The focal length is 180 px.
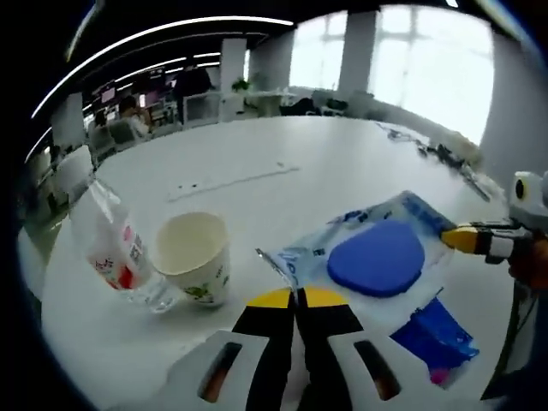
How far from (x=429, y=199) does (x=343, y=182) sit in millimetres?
233

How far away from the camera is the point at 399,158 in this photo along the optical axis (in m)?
0.553

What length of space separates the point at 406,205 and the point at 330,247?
121 mm

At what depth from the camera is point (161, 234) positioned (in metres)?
0.132

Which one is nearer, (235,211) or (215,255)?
(215,255)

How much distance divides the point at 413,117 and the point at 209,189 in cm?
242.7

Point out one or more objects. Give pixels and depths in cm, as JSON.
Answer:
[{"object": "table", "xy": [257, 163], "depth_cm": 41.9}]

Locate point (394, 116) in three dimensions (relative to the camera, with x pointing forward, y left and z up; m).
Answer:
(1.912, -1.362, 1.257)

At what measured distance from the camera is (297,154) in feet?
1.554

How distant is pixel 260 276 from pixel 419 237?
0.610 feet

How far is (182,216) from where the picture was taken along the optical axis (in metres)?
0.149

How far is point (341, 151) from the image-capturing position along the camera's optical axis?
52.7 centimetres

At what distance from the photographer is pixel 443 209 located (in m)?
0.330

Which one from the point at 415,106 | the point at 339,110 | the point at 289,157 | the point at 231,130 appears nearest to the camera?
the point at 289,157

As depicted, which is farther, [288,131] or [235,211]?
[288,131]

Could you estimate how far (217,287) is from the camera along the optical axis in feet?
0.467

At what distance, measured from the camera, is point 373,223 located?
18.6cm

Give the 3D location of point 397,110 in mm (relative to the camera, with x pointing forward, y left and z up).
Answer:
(1834, -1389, 1320)
